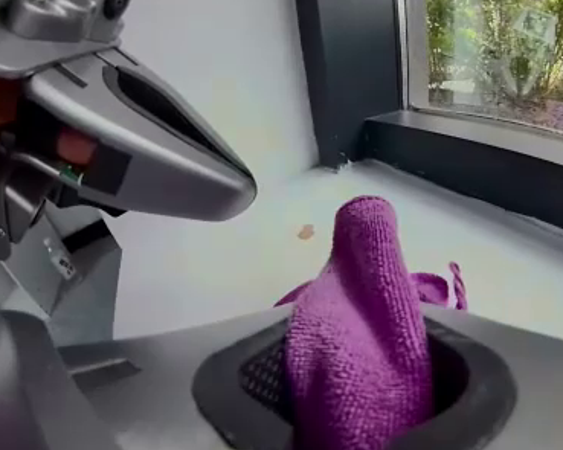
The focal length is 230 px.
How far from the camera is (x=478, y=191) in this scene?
0.480 ft

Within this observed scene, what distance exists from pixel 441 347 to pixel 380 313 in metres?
0.022

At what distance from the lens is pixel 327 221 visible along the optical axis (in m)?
0.197

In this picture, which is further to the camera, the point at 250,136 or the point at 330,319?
the point at 250,136

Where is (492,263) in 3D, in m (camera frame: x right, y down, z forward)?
(0.131, 0.031, 0.109)

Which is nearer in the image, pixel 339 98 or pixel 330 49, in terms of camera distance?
pixel 330 49

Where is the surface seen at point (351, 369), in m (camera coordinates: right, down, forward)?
(0.017, 0.042, 0.061)

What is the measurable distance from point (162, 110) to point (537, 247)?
0.251m

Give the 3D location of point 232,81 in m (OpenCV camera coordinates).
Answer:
(-0.057, -0.140, 0.213)

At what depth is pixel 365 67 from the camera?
0.206 metres

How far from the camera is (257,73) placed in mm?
216

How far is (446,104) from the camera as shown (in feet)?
0.699

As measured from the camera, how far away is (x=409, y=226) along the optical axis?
0.161m

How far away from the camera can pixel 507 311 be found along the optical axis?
85 mm

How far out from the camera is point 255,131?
24.7 cm

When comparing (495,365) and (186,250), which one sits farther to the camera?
(186,250)

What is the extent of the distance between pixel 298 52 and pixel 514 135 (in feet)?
0.797

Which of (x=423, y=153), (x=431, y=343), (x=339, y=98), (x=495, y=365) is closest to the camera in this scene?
(x=495, y=365)

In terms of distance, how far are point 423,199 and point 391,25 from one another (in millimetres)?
216

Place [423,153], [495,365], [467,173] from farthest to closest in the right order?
[423,153] → [467,173] → [495,365]

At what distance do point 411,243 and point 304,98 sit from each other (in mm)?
201

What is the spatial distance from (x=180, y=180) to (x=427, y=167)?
207 mm

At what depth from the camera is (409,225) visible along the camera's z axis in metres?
0.162
